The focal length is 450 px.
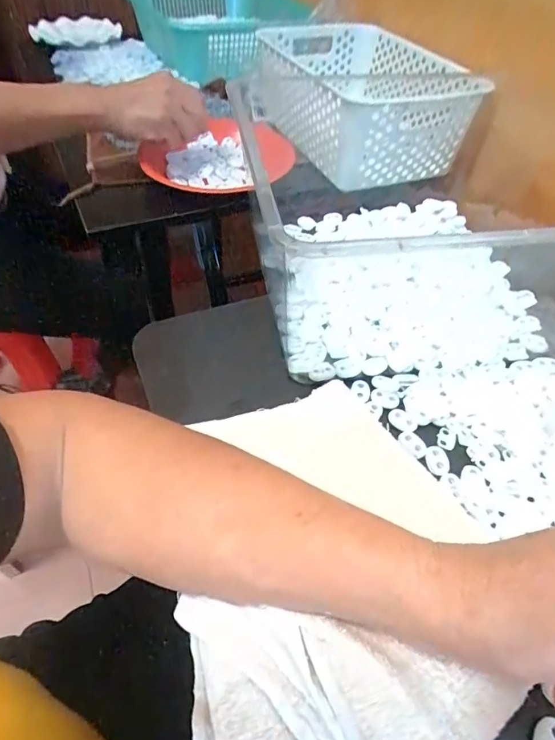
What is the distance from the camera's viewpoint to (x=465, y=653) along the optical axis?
0.182 m

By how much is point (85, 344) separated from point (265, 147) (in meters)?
0.506

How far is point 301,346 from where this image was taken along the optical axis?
0.384m

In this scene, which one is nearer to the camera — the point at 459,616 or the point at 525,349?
the point at 459,616

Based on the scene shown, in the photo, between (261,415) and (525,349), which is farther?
(525,349)

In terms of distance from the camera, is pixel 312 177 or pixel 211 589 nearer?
pixel 211 589

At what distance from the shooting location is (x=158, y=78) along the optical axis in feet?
1.624

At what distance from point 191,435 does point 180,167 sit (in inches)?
17.01

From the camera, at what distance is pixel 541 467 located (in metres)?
0.322

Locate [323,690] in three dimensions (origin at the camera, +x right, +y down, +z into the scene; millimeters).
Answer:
(23, 158, 223)

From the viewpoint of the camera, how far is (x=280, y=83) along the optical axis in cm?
75.5

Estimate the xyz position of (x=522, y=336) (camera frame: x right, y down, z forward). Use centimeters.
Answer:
(22.1, -3.0, 41.3)

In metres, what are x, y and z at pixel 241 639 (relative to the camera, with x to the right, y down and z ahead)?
(-0.019, 0.142, 0.236)

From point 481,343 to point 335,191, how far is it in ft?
0.988

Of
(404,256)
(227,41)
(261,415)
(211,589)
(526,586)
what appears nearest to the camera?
(526,586)

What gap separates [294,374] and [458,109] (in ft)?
1.447

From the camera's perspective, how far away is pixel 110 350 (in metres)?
0.913

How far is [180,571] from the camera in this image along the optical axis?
0.230 m

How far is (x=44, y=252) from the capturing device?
0.754 meters

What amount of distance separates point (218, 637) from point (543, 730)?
0.554 ft

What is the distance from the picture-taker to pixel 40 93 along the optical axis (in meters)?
0.455

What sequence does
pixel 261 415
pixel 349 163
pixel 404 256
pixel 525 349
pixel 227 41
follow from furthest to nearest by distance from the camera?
1. pixel 227 41
2. pixel 349 163
3. pixel 404 256
4. pixel 525 349
5. pixel 261 415

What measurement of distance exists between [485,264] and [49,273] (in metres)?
0.686
